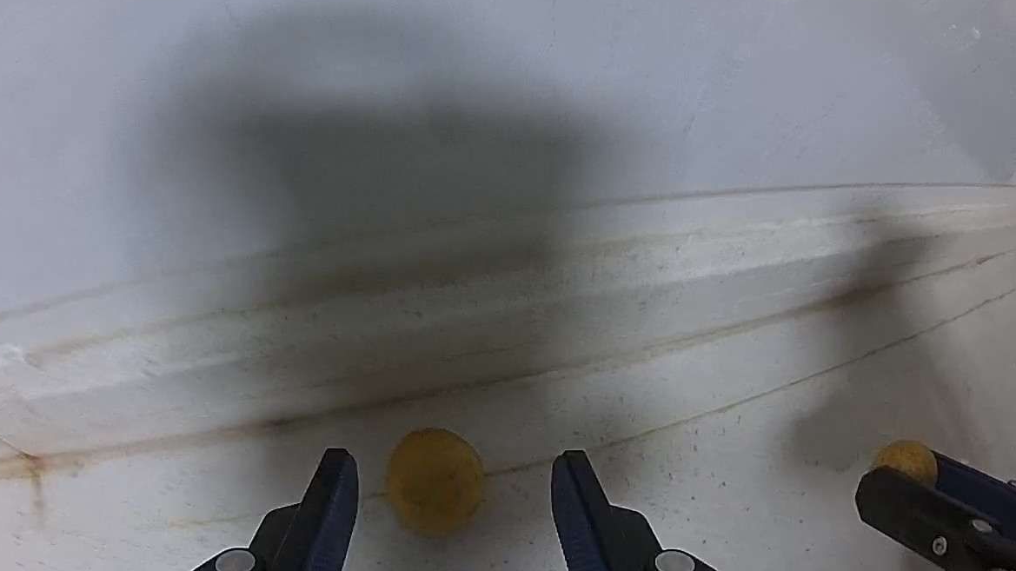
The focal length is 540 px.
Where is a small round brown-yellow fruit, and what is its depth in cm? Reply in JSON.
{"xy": [434, 481], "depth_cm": 13.2}
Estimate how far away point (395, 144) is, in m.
0.097
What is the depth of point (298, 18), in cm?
6.9
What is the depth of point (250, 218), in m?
0.104
